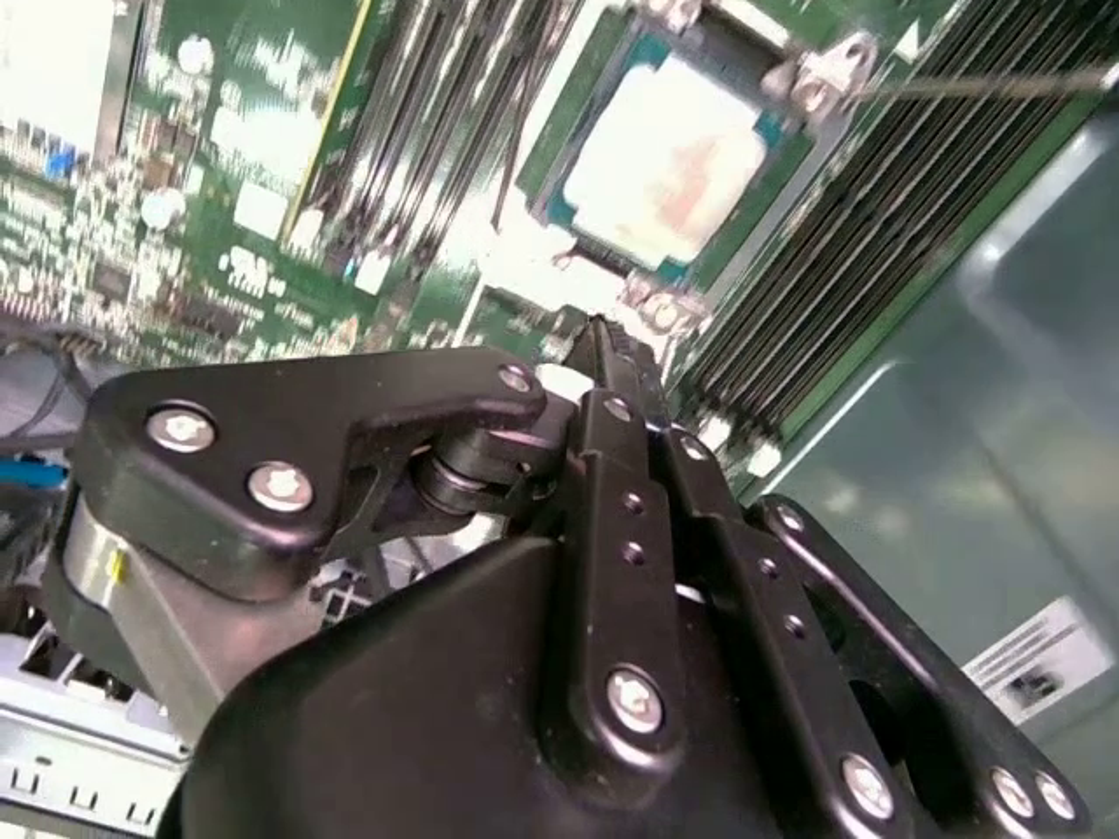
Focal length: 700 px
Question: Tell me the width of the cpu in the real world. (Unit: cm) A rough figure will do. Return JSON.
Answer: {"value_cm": 4}

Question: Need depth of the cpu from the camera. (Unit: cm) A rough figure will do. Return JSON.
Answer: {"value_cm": 18}

